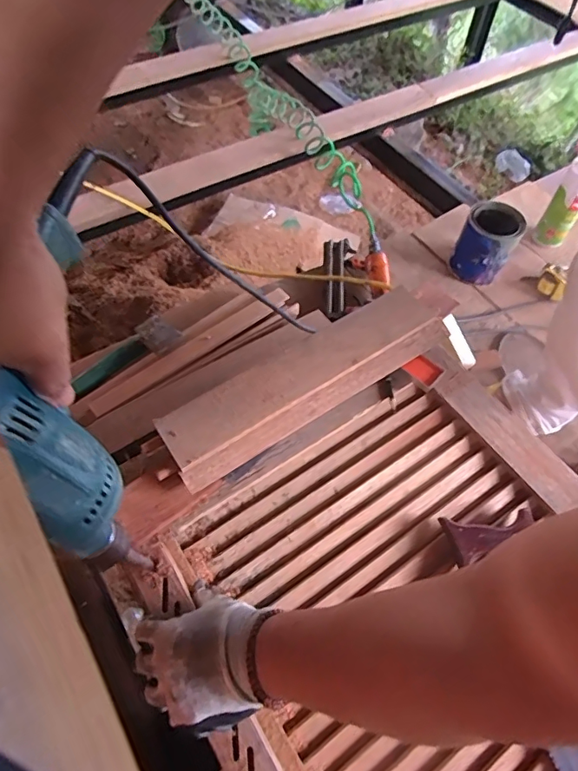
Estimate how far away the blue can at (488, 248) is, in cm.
100.0
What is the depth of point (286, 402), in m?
0.603
